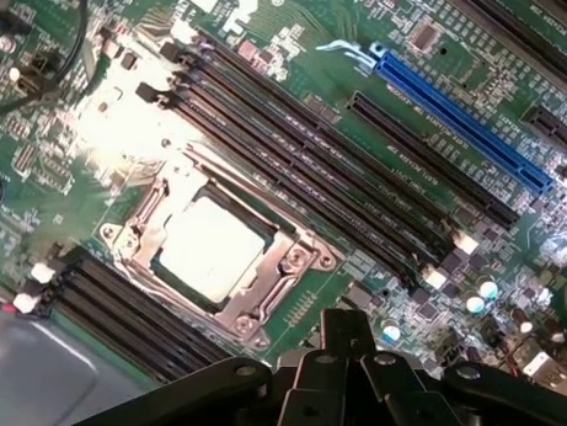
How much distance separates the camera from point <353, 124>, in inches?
8.5 inches
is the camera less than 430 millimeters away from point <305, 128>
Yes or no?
yes
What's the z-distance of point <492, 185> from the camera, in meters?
0.213 meters
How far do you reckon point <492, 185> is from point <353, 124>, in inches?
2.7 inches
